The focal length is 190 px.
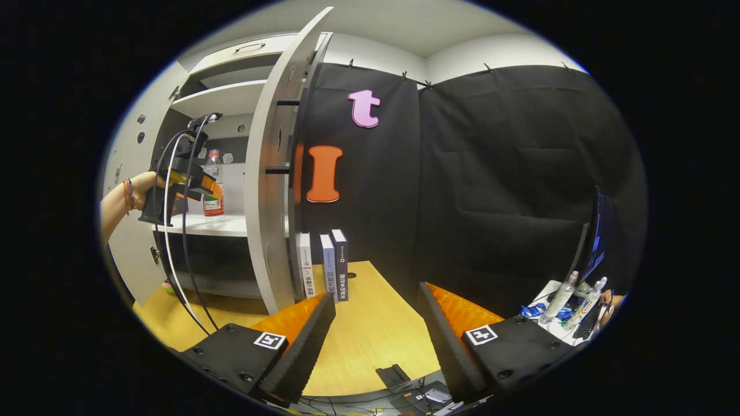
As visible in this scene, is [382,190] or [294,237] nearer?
[294,237]

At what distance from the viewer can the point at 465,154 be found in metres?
0.80

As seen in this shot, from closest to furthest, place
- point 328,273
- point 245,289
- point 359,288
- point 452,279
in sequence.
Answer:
point 245,289
point 328,273
point 359,288
point 452,279

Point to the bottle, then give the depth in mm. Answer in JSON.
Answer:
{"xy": [214, 207], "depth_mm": 316}

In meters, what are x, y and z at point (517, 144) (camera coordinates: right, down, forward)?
(0.659, -0.346, 0.579)

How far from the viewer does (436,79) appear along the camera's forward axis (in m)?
0.97

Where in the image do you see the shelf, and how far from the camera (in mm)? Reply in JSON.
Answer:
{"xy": [231, 225], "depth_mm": 367}

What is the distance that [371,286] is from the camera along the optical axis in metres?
0.69

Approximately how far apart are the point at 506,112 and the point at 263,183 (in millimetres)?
1014

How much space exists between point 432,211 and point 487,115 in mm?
674

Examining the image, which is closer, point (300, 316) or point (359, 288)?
point (300, 316)

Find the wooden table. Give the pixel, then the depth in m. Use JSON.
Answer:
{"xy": [370, 335], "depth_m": 0.393}

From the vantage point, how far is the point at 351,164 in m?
0.85

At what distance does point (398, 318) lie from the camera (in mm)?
480

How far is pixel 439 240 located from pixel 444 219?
12.7 centimetres

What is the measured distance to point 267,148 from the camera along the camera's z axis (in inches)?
6.36

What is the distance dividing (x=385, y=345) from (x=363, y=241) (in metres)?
0.62

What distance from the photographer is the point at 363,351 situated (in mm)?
330

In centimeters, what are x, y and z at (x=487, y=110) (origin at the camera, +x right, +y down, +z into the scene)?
(59.2, -58.5, 65.5)

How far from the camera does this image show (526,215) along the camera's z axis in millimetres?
580

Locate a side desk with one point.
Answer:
[558, 331]
